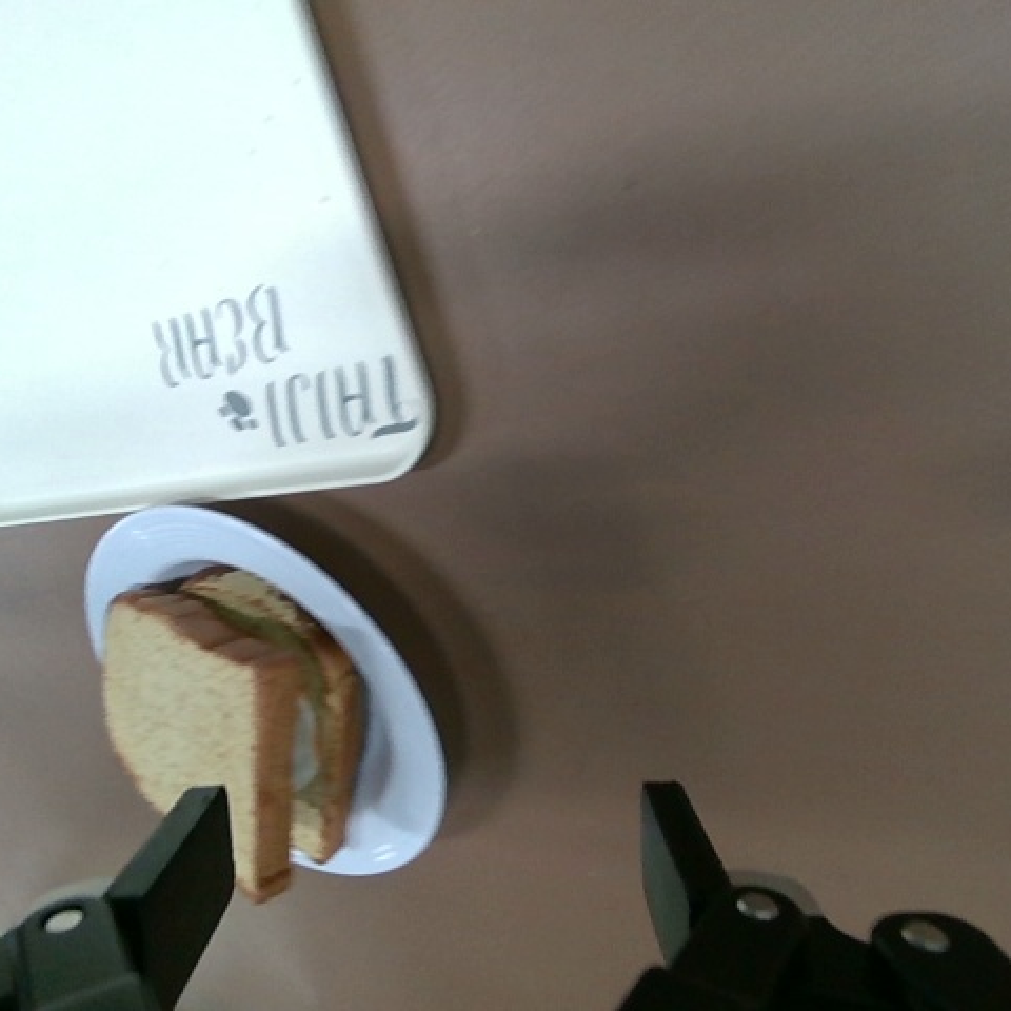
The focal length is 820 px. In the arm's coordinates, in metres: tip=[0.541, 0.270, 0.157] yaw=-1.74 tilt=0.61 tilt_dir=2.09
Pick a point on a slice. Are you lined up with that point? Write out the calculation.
Slice: at (199, 694)
Going straight down, the gripper lands at: (669, 490)
Offset right in the picture ≈ -0.179 m
Offset up in the picture ≈ -0.110 m
Picture right, in the arm's axes = (cos(yaw), sin(yaw)) = (cos(-1.74), sin(-1.74)) = (-0.168, -0.986)
Picture up, in the arm's axes = (-sin(yaw), cos(yaw)) = (0.986, -0.168)
Move = offset right × picture right + offset up × picture up = -0.179 × (-0.168, -0.986) + (-0.110) × (0.986, -0.168) = (-0.078, 0.195) m
New position = tip + move = (0.541, 0.270) + (-0.078, 0.195) = (0.463, 0.465) m
Length of the move = √((-0.078)² + 0.195²) = 0.210 m
Lined up (within 0.02 m)? 0.210 ≥ 0.02, so no
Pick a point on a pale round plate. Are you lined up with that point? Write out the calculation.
Pale round plate: at (156, 546)
Going straight down, the gripper lands at: (669, 490)
Offset right in the picture ≈ -0.233 m
Offset up in the picture ≈ -0.068 m
Picture right, in the arm's axes = (cos(yaw), sin(yaw)) = (cos(-1.74), sin(-1.74)) = (-0.168, -0.986)
Picture up, in the arm's axes = (-sin(yaw), cos(yaw)) = (0.986, -0.168)
Move = offset right × picture right + offset up × picture up = -0.233 × (-0.168, -0.986) + (-0.068) × (0.986, -0.168) = (-0.028, 0.241) m
New position = tip + move = (0.541, 0.270) + (-0.028, 0.241) = (0.513, 0.511) m
Length of the move = √((-0.028)² + 0.241²) = 0.243 m
Lined up (within 0.02 m)? 0.243 ≥ 0.02, so no
